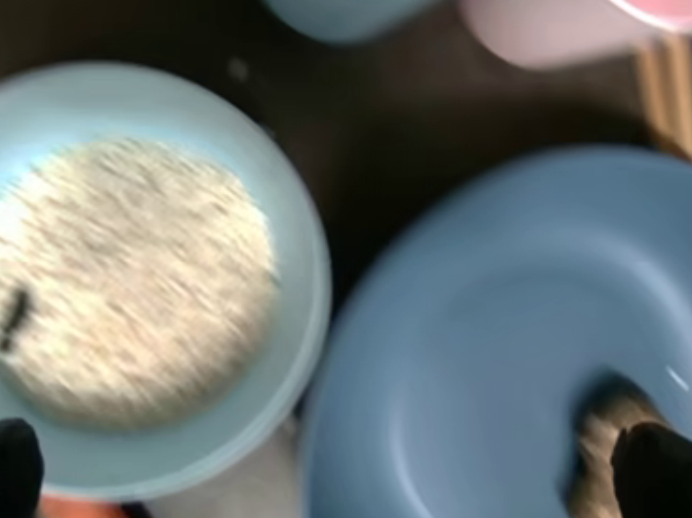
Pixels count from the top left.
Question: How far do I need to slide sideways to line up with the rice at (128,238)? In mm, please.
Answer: left by 66 mm

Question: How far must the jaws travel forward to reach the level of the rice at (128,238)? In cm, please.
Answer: about 10.6 cm

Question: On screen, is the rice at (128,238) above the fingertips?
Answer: yes

